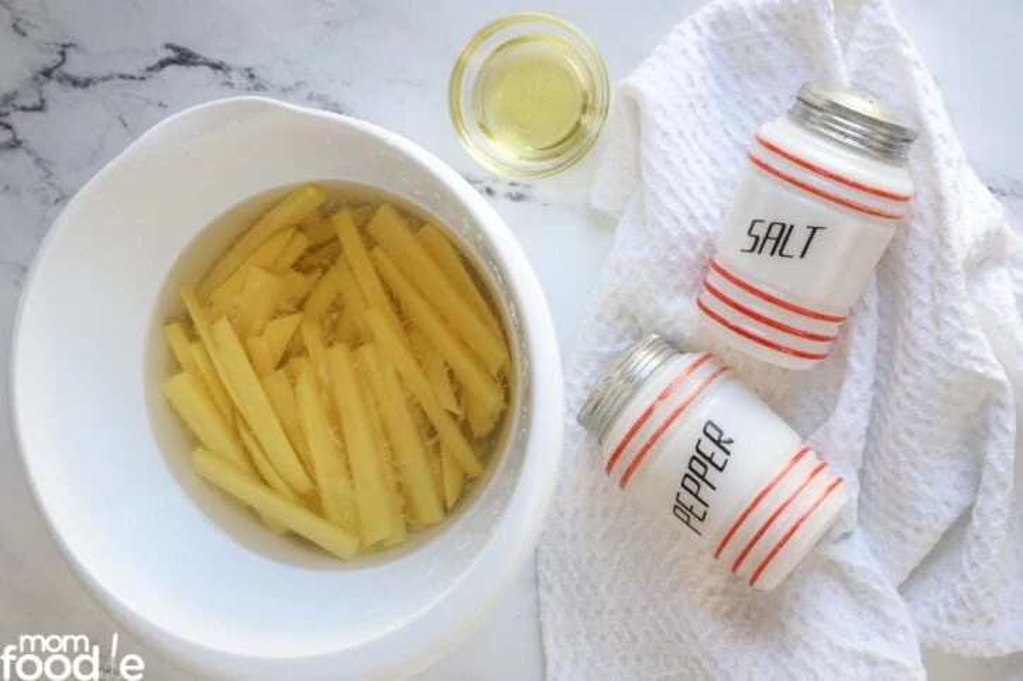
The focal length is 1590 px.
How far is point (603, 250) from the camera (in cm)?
70.9
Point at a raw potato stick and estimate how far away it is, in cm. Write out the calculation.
Position in the image: (360, 449)
Opposite edges: (337, 346), (381, 540)
Size in the image = sqrt((381 - 337)^2 + (540 - 346)^2) = 199 px
Real size: about 8.3 cm
Distance from the camera = focal length * real size / size in the image = 1590 * 8.3 / 199 = 66.3 cm
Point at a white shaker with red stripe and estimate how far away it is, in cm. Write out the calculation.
Position in the image: (807, 226)
Opposite edges: (748, 353), (867, 96)
Size in the image = sqrt((867 - 748)^2 + (353 - 96)^2) = 283 px
Real size: about 11.2 cm
Distance from the camera = focal length * real size / size in the image = 1590 * 11.2 / 283 = 62.9 cm
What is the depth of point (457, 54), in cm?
71.1
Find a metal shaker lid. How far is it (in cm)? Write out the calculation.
Position in the image: (854, 120)
Opposite edges: (796, 96), (912, 143)
Size in the image = sqrt((912 - 796)^2 + (143 - 96)^2) = 125 px
Real size: about 4.9 cm
Distance from the camera = focal length * real size / size in the image = 1590 * 4.9 / 125 = 62.3 cm
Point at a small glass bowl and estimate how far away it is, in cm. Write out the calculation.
Position in the image: (476, 92)
Opposite edges: (487, 167), (569, 24)
Size in the image = sqrt((569 - 487)^2 + (167 - 24)^2) = 165 px
Real size: about 7.4 cm
Distance from the camera = focal length * real size / size in the image = 1590 * 7.4 / 165 = 71.3 cm
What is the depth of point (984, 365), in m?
0.650
